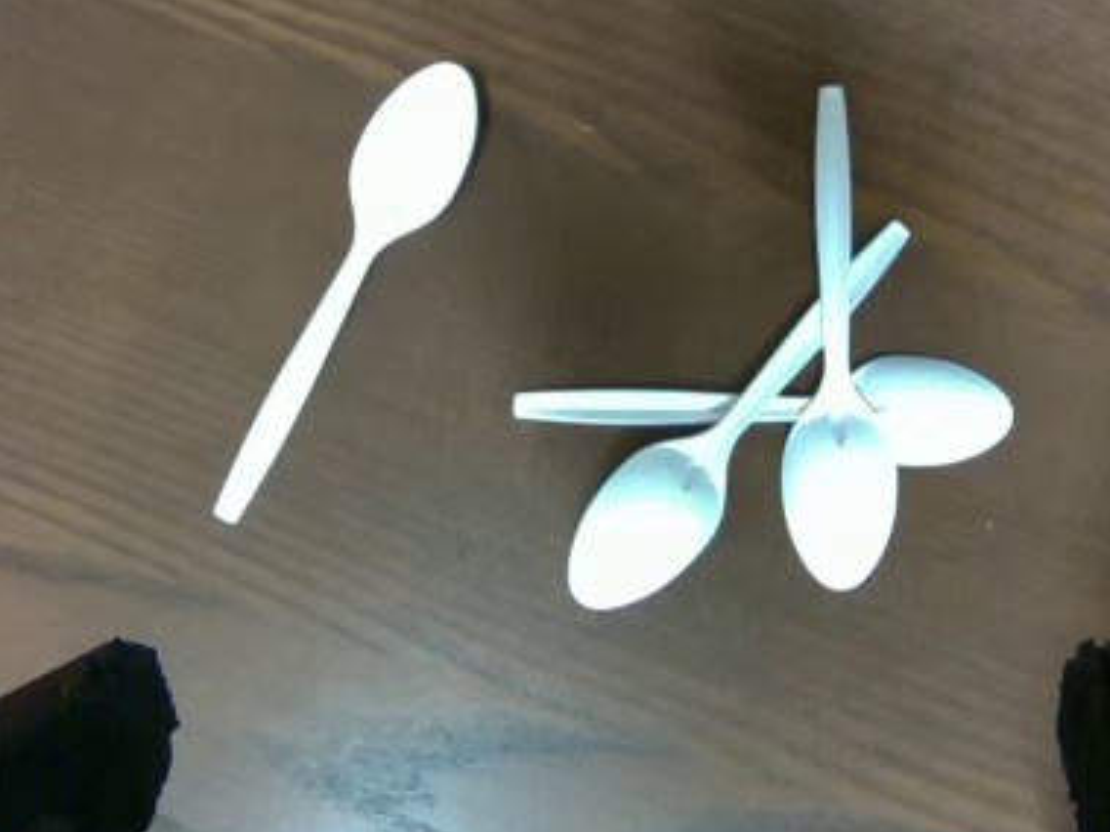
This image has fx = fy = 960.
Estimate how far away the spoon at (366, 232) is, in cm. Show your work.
Physical span ≈ 14.1 cm
Edges: (249, 427), (465, 68)
Span in the image = √((465 − 249)² + (427 − 68)²) = 419 px
Depth = focal length × physical span / span in the image = 960 × 14.1 / 419 = 32.3 cm
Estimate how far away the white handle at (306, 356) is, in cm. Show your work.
Physical span ≈ 10.1 cm
Edges: (225, 519), (362, 246)
Span in the image = √((362 − 225)² + (519 − 246)²) = 305 px
Depth = focal length × physical span / span in the image = 960 × 10.1 / 305 = 31.8 cm
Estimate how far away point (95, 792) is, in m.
0.084
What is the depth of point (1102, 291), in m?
0.334
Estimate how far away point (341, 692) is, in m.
0.300
